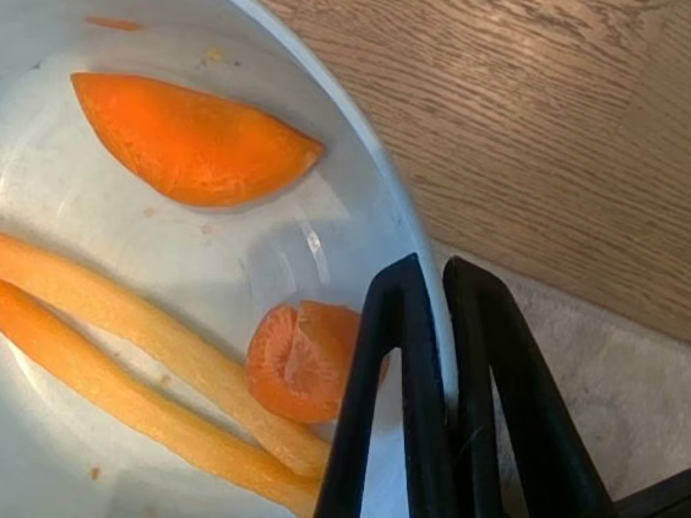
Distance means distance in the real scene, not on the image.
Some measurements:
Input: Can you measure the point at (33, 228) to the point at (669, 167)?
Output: 670 mm
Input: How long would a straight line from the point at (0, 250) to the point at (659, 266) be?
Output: 682 mm
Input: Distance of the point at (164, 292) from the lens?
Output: 161 mm
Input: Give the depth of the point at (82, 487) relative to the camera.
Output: 163 mm
